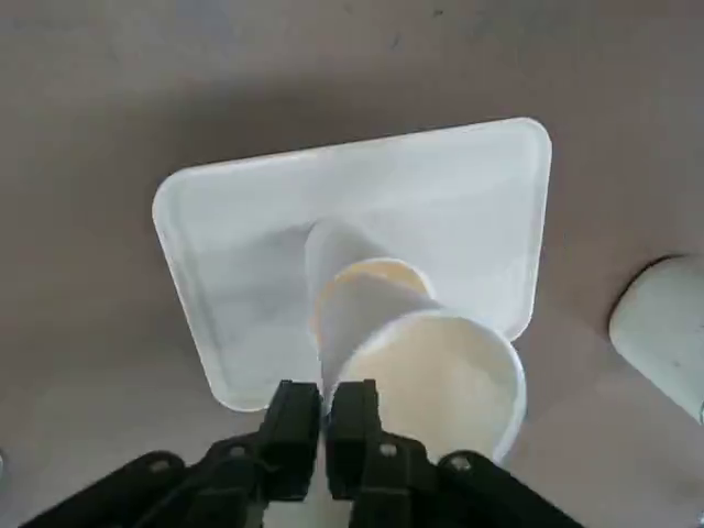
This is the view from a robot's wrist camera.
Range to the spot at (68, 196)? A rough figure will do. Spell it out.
Two hundred seventy-six millimetres
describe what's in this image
A wrist-camera view of a black two-finger gripper over a brownish-grey surface, with white items below it and another pale rounded object at the right edge.
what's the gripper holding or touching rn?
Looks like a white cup's rim
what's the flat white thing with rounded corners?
It looks like a shallow rectangular tray.
